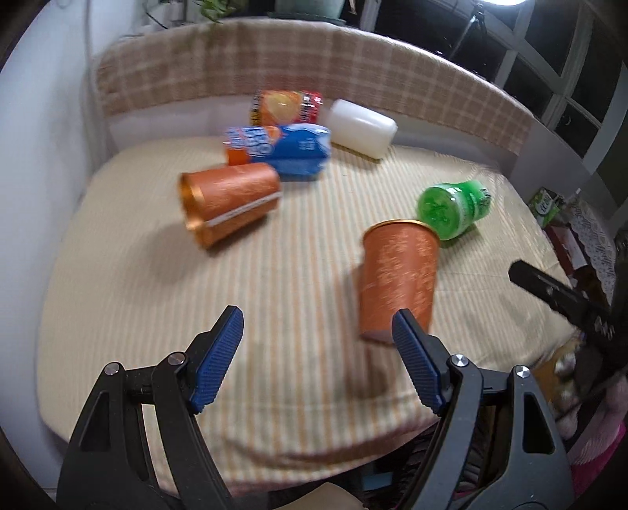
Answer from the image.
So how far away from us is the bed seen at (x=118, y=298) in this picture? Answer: Looks like 16.5 cm.
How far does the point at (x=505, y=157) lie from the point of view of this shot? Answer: The point at (x=505, y=157) sits about 45.8 cm away.
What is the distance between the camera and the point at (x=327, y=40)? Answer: The depth is 25.6 cm.
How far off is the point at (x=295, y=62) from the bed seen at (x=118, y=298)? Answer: Roughly 37.5 cm in a straight line.
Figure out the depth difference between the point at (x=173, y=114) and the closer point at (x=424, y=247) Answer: Something like 14.1 cm.
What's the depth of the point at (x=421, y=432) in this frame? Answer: Estimated at 14.6 cm.
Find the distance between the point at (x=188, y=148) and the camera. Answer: Maybe 31.4 cm.
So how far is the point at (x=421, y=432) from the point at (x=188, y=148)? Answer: The distance is about 45.6 cm.
